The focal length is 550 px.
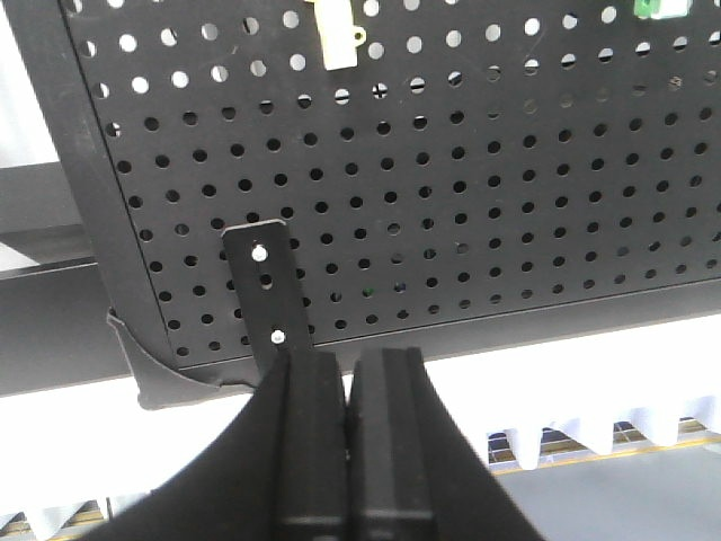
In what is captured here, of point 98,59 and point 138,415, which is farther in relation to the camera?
point 138,415

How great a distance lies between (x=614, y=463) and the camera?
1239 millimetres

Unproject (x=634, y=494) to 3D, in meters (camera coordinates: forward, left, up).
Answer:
(1.164, -0.594, -0.516)

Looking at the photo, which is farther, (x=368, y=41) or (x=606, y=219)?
(x=606, y=219)

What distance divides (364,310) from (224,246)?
75 millimetres

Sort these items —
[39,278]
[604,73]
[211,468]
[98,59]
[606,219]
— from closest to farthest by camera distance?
[211,468] < [98,59] < [604,73] < [606,219] < [39,278]

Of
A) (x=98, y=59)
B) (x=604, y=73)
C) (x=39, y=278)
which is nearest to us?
(x=98, y=59)

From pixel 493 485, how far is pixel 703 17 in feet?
0.792

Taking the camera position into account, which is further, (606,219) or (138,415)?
(138,415)

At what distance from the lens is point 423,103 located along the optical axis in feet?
0.780

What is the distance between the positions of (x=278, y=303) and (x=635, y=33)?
0.195 meters

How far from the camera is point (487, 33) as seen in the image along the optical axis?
239mm

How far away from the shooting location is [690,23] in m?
0.236

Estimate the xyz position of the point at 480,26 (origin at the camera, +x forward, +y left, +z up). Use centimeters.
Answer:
(22.8, -5.4, 8.9)

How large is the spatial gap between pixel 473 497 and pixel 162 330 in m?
0.226

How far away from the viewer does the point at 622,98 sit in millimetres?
245

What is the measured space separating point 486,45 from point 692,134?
107mm

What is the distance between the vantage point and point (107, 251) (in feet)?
0.821

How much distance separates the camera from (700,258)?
0.282m

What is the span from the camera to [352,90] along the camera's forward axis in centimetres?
23.2

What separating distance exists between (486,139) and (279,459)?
7.79 inches

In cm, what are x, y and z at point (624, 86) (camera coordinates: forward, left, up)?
(24.3, -12.0, 6.9)

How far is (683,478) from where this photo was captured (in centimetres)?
118.2
